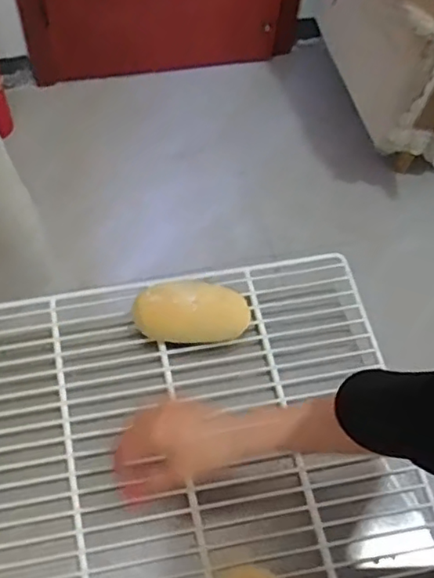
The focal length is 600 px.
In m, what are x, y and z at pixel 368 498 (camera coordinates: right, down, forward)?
(0.157, 0.218, 0.620)

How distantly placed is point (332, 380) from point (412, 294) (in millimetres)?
1259

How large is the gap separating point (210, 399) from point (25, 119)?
56.14 inches

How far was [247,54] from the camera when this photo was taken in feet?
6.283

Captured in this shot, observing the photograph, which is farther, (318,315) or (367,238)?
(367,238)

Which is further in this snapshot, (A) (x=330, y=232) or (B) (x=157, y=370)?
(A) (x=330, y=232)

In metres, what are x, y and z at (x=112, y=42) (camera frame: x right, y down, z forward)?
(-0.311, -0.716, 1.835)

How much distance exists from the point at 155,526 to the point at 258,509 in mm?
107

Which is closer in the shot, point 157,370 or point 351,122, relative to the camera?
point 157,370

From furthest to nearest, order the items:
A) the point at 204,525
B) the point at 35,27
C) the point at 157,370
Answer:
the point at 35,27 → the point at 157,370 → the point at 204,525

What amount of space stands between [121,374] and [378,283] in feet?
4.346

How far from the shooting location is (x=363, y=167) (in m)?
1.744

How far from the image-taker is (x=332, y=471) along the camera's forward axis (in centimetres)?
62.7

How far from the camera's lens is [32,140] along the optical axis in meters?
1.854

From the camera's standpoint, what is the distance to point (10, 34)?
1.758 meters

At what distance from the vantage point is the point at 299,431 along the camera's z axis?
497 millimetres

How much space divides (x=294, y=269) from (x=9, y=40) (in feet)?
4.630

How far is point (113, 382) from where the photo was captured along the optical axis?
66.7 cm

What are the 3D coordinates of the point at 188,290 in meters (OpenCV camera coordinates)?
(-0.033, 0.002, 0.676)

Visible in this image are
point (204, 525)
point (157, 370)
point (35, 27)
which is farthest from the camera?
point (35, 27)

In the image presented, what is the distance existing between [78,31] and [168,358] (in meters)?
1.420

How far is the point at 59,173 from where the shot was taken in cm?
186.1

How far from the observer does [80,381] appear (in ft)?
2.178
